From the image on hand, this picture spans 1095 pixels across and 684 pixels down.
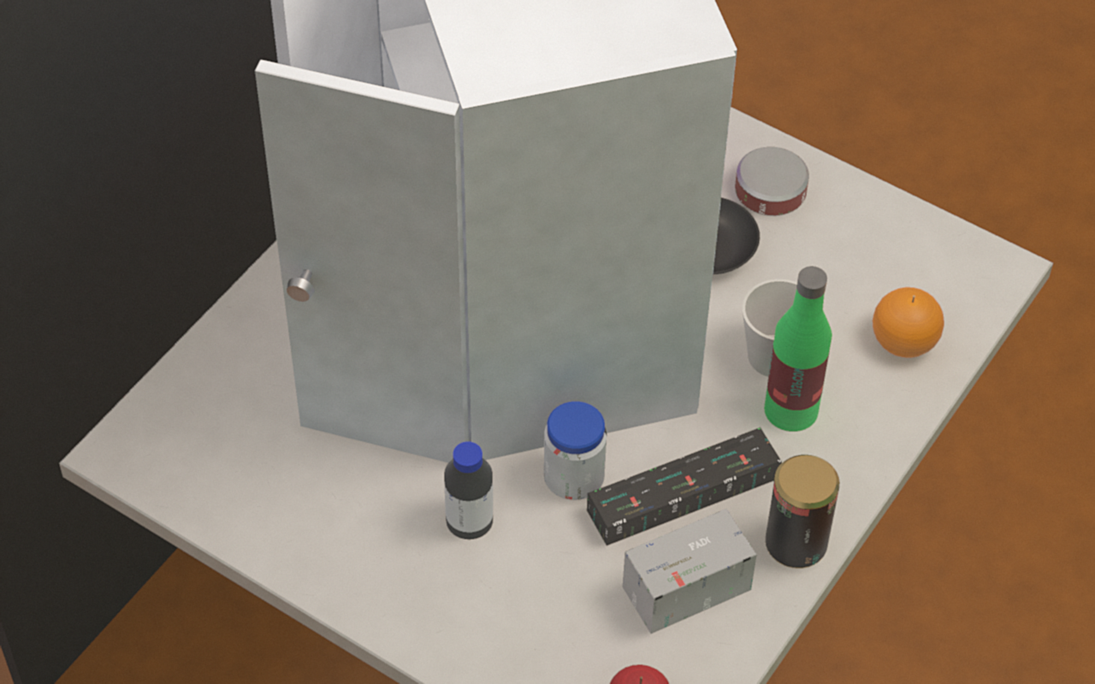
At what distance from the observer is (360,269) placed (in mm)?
2276

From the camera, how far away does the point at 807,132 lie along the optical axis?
3799mm

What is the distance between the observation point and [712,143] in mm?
2193

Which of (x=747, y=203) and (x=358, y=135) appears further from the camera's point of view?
(x=747, y=203)

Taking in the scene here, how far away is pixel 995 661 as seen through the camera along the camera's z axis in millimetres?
3206

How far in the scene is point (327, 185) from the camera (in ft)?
7.175

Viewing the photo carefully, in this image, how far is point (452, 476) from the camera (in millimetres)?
2376

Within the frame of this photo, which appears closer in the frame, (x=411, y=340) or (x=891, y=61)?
(x=411, y=340)

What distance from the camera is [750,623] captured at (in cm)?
238.7

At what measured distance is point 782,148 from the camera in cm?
274.0

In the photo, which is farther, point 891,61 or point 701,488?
point 891,61

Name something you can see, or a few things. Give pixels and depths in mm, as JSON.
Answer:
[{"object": "box", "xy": [689, 570], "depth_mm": 2343}]

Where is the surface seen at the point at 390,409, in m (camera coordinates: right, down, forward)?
(-0.166, 0.071, 2.452)

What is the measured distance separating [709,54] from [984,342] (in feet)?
2.184

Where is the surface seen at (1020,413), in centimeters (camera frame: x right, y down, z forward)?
(70.4, 10.6, 346.1)

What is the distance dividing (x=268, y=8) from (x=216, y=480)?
2.122 ft

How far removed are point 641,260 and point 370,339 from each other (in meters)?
0.289

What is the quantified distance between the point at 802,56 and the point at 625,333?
5.314 feet
